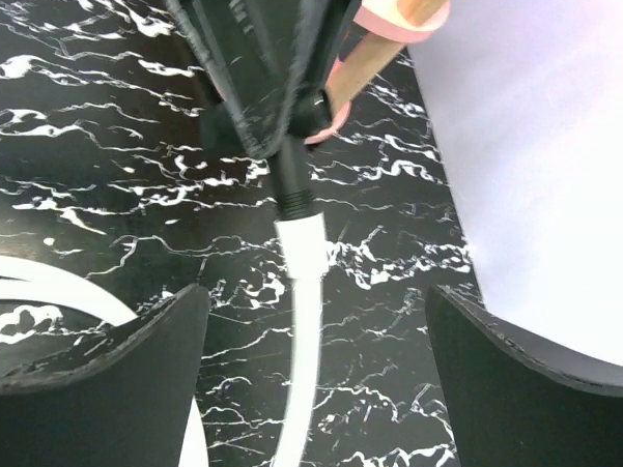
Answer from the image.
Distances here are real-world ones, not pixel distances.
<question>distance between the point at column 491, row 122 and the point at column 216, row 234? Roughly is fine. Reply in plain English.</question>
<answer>The 3D distance between the point at column 491, row 122 and the point at column 216, row 234 comes to 0.40 metres.</answer>
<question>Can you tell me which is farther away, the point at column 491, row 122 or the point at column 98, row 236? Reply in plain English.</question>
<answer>Given the point at column 491, row 122 and the point at column 98, row 236, the farther one from the lens is the point at column 491, row 122.</answer>
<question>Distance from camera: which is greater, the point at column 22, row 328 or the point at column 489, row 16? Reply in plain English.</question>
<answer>Of the point at column 22, row 328 and the point at column 489, row 16, the camera is farther from the point at column 489, row 16.</answer>
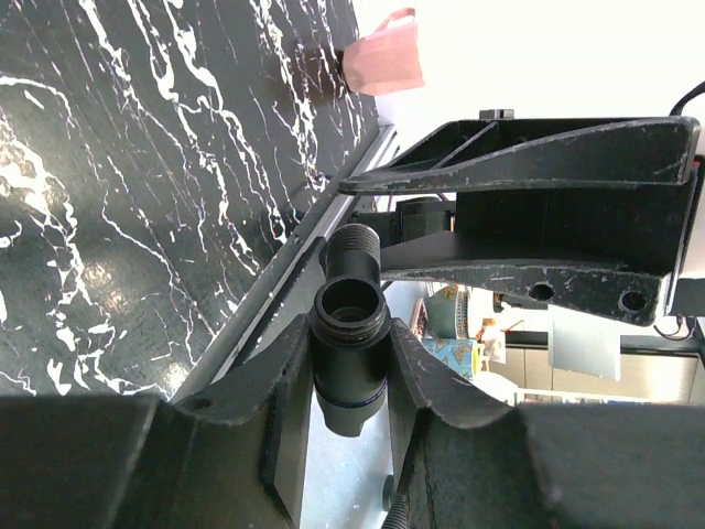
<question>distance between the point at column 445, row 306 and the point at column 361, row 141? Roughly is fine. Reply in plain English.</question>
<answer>The 3D distance between the point at column 445, row 306 and the point at column 361, row 141 comes to 0.45 metres.</answer>
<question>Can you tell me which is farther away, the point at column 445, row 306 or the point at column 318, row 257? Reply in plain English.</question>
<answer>Given the point at column 445, row 306 and the point at column 318, row 257, the farther one from the lens is the point at column 445, row 306.</answer>
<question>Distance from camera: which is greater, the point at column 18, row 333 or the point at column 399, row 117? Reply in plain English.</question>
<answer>Of the point at column 18, row 333 and the point at column 399, row 117, the camera is farther from the point at column 399, row 117.</answer>
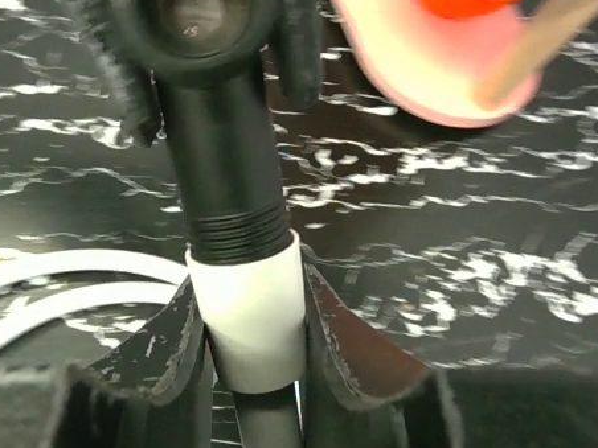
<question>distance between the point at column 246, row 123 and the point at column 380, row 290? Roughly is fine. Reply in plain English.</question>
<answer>The 3D distance between the point at column 246, row 123 and the point at column 380, row 290 comes to 0.33 metres.</answer>
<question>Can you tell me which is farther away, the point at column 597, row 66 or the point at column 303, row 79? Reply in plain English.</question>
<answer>Given the point at column 597, row 66 and the point at column 303, row 79, the farther one from the lens is the point at column 597, row 66.</answer>
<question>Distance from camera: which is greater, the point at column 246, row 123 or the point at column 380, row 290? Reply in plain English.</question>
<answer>Of the point at column 246, row 123 and the point at column 380, row 290, the camera is farther from the point at column 380, row 290.</answer>
